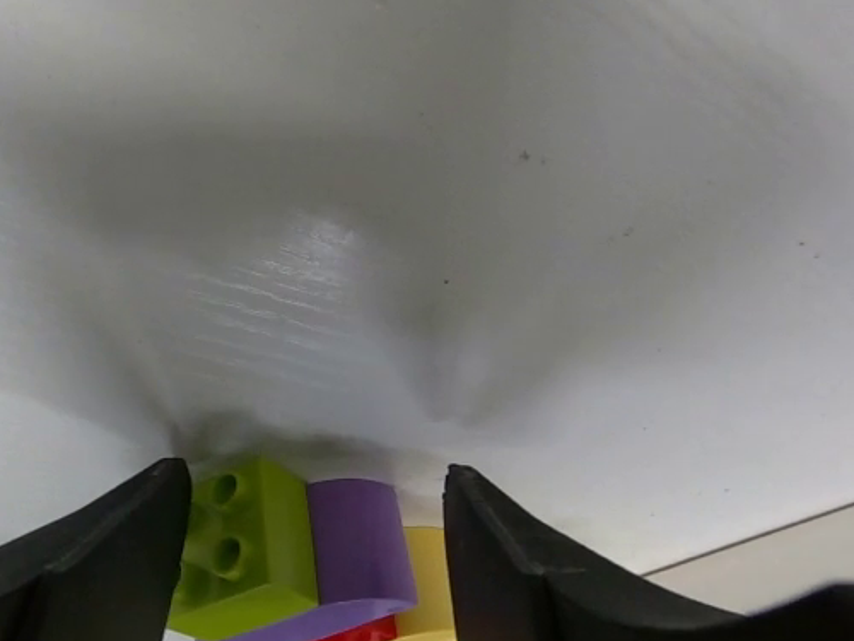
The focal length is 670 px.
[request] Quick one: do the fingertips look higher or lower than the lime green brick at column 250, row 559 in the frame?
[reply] higher
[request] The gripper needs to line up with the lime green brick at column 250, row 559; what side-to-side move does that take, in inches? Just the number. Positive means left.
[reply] 0.5
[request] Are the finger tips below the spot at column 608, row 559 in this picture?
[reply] no
